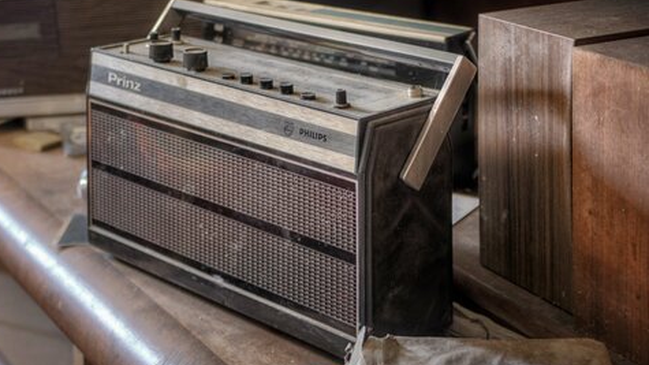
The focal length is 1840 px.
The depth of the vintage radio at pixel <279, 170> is four feet.
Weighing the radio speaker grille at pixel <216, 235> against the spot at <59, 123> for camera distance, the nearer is the radio speaker grille at pixel <216, 235>.
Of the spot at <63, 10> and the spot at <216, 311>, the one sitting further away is the spot at <63, 10>.
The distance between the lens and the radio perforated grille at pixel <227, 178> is five feet.
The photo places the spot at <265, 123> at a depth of four feet.
